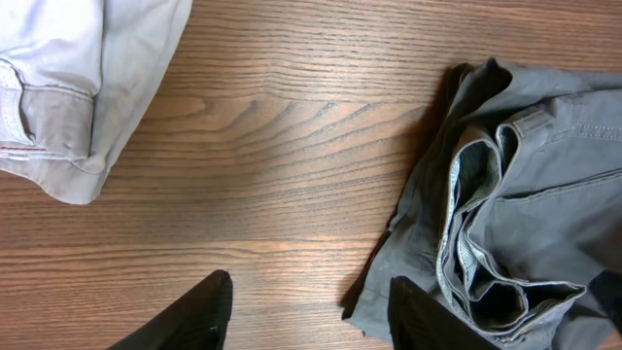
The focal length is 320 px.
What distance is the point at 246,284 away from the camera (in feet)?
0.96

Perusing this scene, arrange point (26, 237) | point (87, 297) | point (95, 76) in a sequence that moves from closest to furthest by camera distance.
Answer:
point (95, 76) < point (26, 237) < point (87, 297)

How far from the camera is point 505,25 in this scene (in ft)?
0.86

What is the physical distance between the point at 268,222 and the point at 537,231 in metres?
0.24

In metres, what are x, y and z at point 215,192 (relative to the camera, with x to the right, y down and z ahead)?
(-0.081, 0.013, 0.264)

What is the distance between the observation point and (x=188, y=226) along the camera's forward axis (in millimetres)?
268

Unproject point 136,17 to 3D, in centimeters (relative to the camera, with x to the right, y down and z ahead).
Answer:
(-11.1, -10.1, 19.8)

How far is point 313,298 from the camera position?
30.8 centimetres

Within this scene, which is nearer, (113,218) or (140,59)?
(140,59)

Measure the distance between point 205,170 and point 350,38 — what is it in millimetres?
156

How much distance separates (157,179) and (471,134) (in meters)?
0.24

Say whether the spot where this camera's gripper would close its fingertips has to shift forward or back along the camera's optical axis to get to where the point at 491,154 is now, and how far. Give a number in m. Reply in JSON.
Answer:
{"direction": "forward", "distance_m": 0.121}

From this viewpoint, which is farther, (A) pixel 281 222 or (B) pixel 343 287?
(B) pixel 343 287

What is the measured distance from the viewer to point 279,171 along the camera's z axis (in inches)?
10.53

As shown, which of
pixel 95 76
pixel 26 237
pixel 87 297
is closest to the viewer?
pixel 95 76

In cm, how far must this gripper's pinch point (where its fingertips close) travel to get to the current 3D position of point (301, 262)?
20.6

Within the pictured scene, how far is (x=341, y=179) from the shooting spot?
0.912ft

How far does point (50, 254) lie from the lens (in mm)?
257

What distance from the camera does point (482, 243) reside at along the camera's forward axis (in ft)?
0.89

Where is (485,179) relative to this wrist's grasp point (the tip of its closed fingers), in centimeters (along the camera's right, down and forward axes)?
(12.4, -3.1, 12.9)

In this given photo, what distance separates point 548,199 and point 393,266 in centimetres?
14.9

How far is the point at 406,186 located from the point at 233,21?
0.20 m

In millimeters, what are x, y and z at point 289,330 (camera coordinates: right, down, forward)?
(-23, 154, 314)

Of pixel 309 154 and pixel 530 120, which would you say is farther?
pixel 309 154

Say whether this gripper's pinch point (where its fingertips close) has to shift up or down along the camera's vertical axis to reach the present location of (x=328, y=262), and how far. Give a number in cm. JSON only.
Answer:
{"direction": "down", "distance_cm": 4.9}

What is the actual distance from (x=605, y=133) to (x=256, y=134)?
0.946 feet

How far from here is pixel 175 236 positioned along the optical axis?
26.9 centimetres
